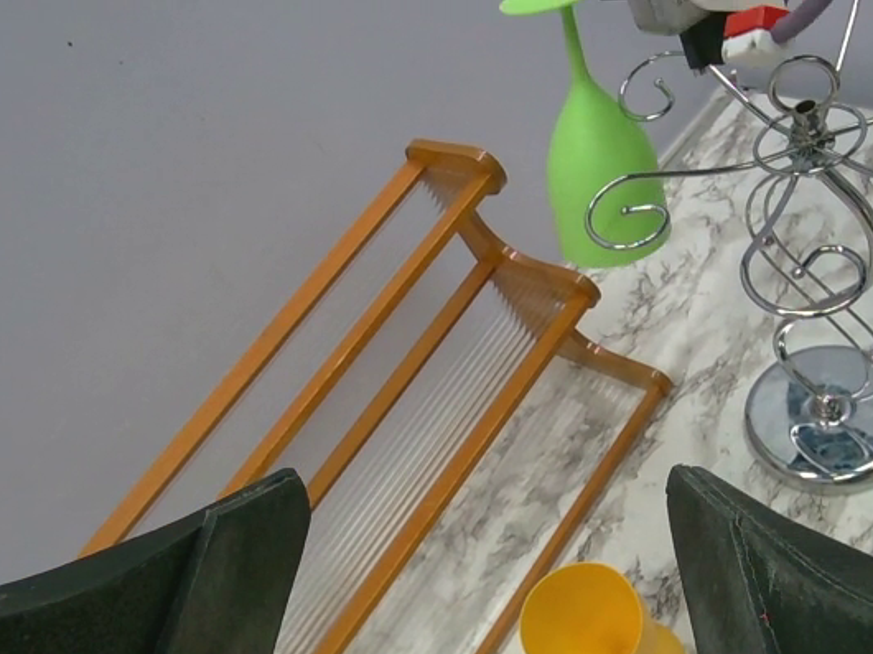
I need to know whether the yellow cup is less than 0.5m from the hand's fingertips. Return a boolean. True
